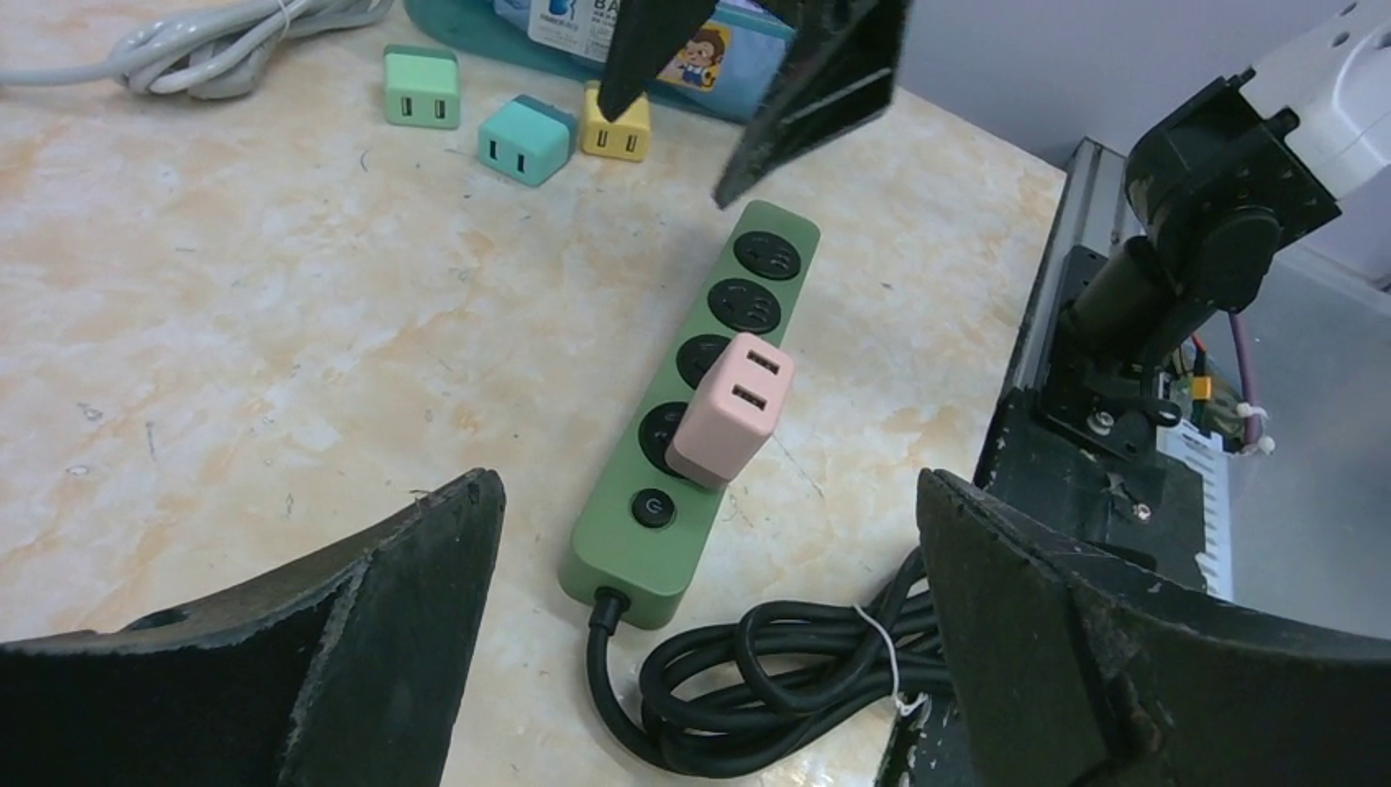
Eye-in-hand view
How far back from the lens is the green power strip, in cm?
Roughly 25.6 centimeters.
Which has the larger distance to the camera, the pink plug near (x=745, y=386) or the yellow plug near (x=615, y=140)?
The yellow plug.
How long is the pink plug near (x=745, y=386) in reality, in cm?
Roughly 5.7 centimeters.
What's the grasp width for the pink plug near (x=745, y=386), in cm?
Roughly 2.9 centimeters.
